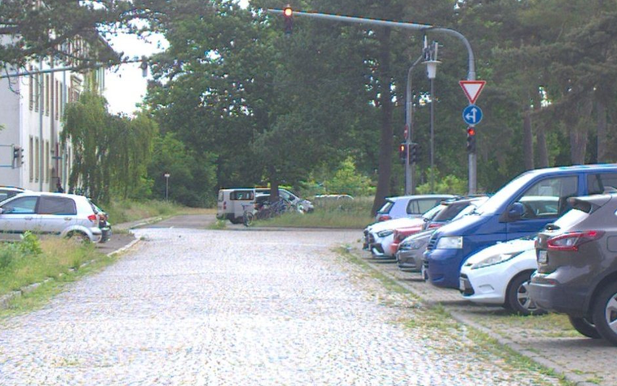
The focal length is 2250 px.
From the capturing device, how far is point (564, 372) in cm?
2044

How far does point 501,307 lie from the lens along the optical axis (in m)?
29.5

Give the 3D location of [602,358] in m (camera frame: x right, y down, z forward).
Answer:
(2.86, 1.60, 22.16)

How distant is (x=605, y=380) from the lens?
63.5 ft

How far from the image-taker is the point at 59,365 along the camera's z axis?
20.4 meters

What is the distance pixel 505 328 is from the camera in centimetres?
2696

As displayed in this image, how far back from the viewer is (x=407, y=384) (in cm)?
1827

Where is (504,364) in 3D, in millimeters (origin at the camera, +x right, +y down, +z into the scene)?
(1876, 1630, 21674)

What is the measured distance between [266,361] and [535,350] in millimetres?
3744

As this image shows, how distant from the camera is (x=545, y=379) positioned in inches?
787

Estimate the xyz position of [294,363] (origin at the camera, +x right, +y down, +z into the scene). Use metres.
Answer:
(-0.13, 1.54, 20.43)

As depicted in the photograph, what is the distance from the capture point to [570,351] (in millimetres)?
23286

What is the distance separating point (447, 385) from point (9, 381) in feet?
11.9

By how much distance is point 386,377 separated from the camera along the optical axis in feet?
62.0
